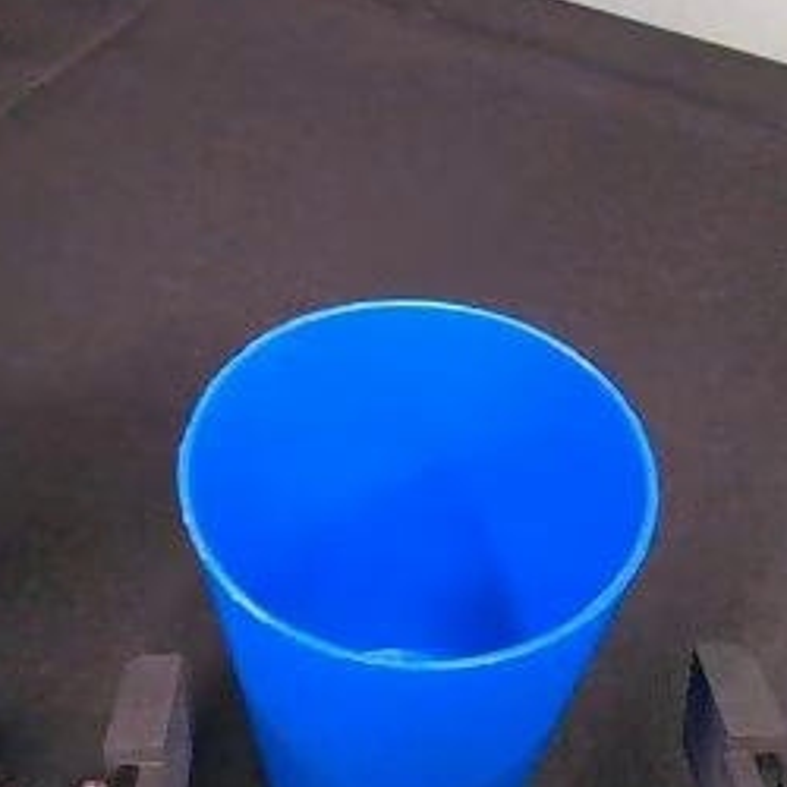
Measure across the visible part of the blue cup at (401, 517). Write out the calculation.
True span: about 8.0 cm
Edge pixels: (267, 778), (507, 314)
Span in pixels = sqrt((507 - 267)^2 + (778 - 314)^2) = 522 px
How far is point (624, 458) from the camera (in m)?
0.171
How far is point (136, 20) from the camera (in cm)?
40.5
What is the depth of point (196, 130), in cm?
36.1
